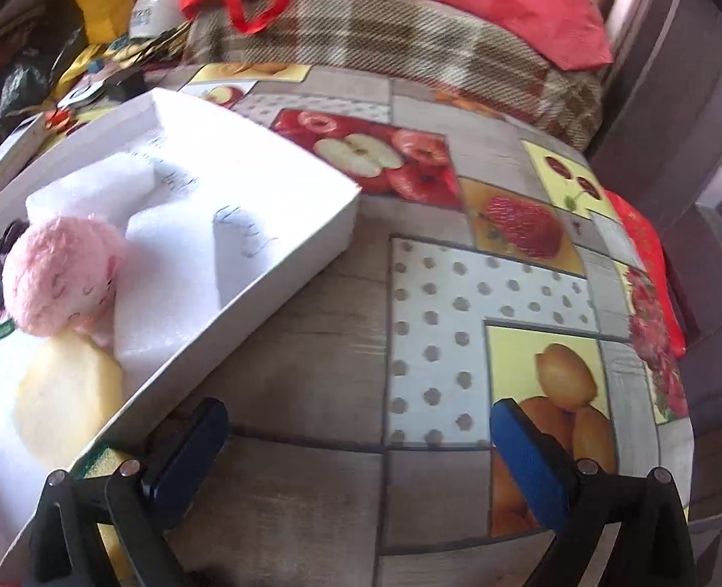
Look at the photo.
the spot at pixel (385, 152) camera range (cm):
23.8
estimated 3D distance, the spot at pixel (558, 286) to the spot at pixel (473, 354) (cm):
9.5
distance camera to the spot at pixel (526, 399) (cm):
14.4
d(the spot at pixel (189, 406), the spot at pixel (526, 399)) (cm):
16.8
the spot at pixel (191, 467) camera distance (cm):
7.3
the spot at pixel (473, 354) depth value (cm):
15.4
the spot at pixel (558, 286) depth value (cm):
18.9
